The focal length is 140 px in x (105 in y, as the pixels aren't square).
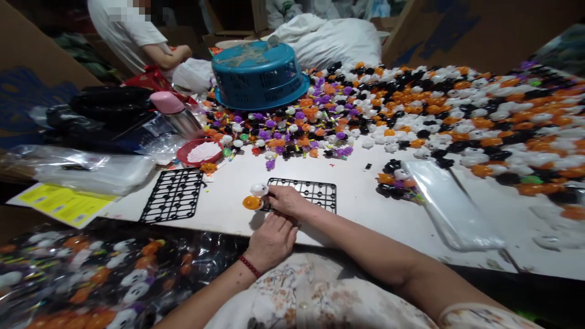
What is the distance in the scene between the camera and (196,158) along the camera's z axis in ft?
1.59

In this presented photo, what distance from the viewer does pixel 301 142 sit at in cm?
51.3

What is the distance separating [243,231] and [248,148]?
0.35m

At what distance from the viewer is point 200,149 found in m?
0.51

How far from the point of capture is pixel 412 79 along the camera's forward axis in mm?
634

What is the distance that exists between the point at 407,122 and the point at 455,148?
204 mm

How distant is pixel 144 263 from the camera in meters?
0.37

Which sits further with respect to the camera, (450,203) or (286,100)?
(286,100)

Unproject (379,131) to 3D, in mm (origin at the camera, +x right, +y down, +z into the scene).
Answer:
(359, -178, 569)

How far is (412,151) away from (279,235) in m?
0.59

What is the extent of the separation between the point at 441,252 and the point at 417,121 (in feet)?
1.99

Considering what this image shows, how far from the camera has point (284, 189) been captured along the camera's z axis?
1.090ft

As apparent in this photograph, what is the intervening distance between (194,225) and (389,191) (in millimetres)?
524

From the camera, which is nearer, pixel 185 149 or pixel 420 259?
pixel 420 259

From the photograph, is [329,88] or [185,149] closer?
[185,149]

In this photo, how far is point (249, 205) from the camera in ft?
0.89

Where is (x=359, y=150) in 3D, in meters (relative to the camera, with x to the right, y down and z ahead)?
(0.263, -0.074, 0.533)

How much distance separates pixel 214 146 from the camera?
490 mm

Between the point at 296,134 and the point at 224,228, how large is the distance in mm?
427

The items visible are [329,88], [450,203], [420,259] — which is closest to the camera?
[420,259]

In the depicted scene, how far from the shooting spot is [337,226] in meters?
0.27

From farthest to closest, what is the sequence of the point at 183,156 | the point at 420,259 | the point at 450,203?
1. the point at 183,156
2. the point at 450,203
3. the point at 420,259

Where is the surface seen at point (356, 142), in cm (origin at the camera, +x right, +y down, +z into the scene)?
(26.8, -11.9, 56.6)
